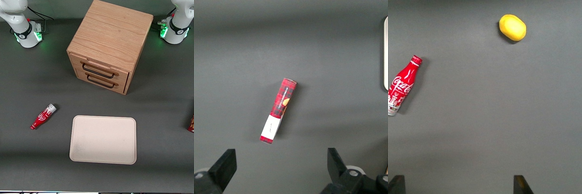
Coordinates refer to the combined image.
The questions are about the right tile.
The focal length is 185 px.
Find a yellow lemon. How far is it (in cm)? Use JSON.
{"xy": [512, 27], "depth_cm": 49.4}
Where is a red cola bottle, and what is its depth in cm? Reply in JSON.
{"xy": [401, 86], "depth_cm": 52.7}
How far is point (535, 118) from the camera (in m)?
0.597
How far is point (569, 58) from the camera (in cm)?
55.7
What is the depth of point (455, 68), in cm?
55.4
